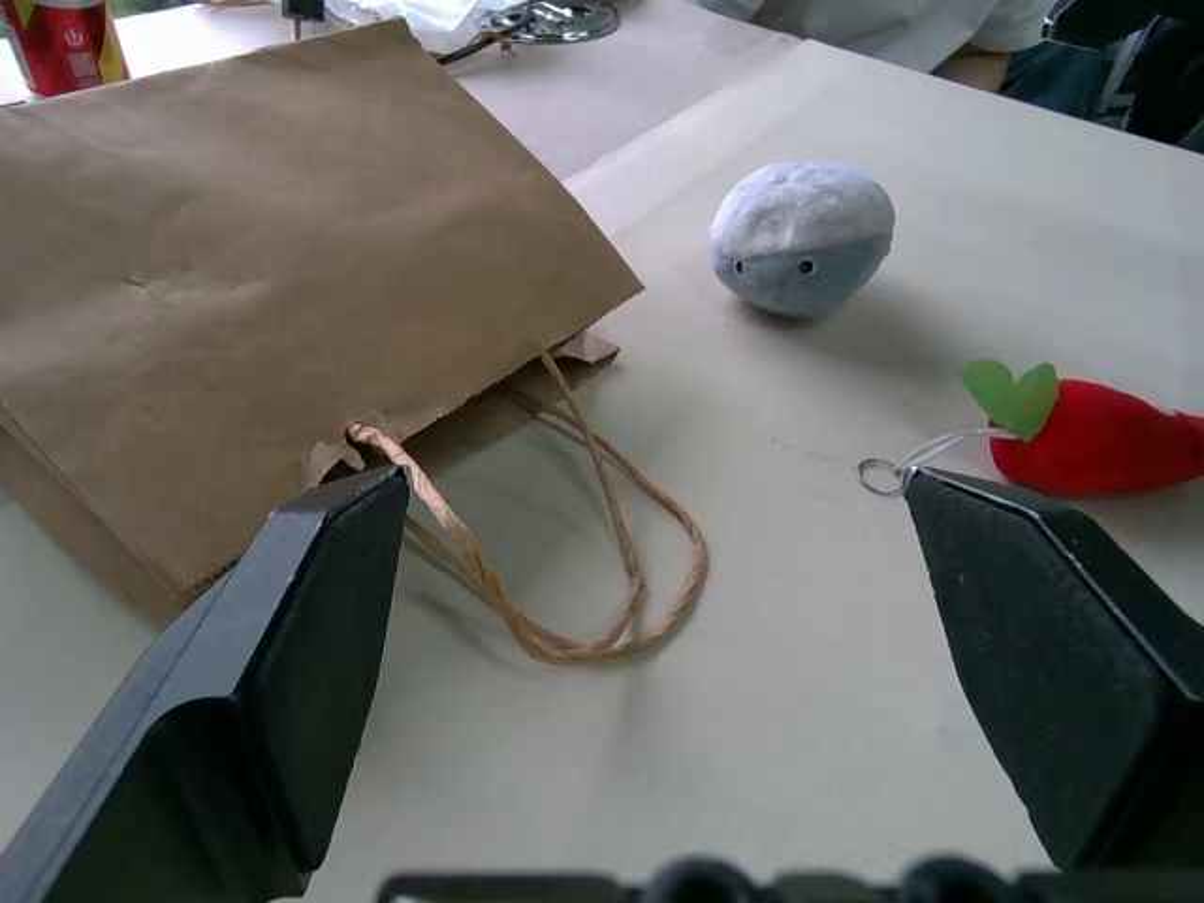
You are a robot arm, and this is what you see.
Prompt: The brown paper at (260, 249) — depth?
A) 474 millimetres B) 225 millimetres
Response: B)

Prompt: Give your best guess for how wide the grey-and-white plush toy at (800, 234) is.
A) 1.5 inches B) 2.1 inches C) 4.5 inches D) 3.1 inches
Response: D)

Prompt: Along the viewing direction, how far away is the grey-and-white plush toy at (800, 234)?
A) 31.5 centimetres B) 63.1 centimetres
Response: A)

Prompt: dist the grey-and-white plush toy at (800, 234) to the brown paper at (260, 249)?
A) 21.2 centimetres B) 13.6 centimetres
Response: A)

